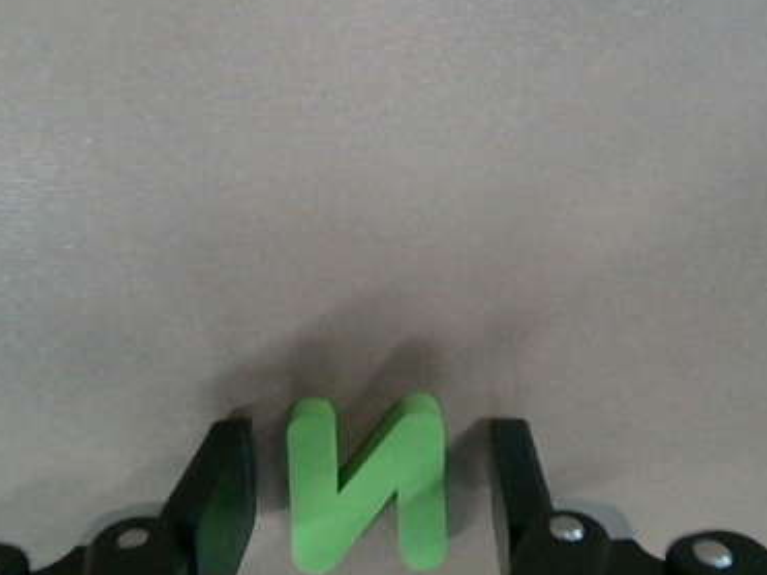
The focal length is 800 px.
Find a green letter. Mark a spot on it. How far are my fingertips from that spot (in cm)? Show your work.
Where the fingertips would meet: at (369, 460), depth ≈ 16.4 cm
Green letter: at (402, 460), depth ≈ 14.9 cm
Forward = object depth - fingertip depth = 14.9 - 16.4 = -1.5 cm
Right of the fingertips ≈ 0.7 cm
Down from the fingertips ≈ -0.5 cm
Straight-line distance = √(forward² + right² + down²) = √((-1.5)² + 0.7² + (-0.5)²) = 1.7 cm
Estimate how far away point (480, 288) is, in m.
0.156
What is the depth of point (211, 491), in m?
0.130
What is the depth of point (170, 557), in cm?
11.0
